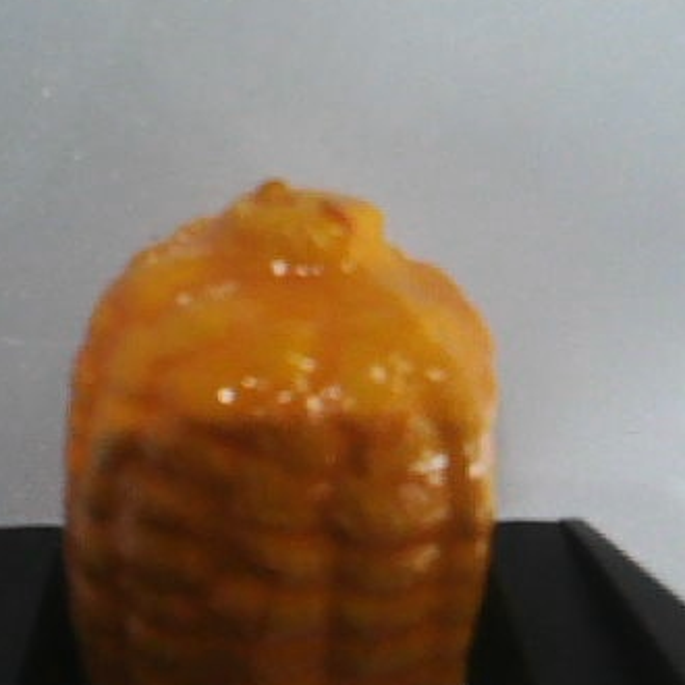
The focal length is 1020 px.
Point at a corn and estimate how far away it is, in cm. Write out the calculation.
Position in the image: (283, 412)
Endpoints: (67, 515), (492, 515)
Size in pixels = 492 - 67 = 425 px
Actual size ≈ 3.9 cm
Depth = focal length · actual size / size in pixels = 1020 · 3.9 / 425 = 9.4 cm
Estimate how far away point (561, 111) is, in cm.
11.9
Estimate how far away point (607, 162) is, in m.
0.121
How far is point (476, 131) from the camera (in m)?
0.119
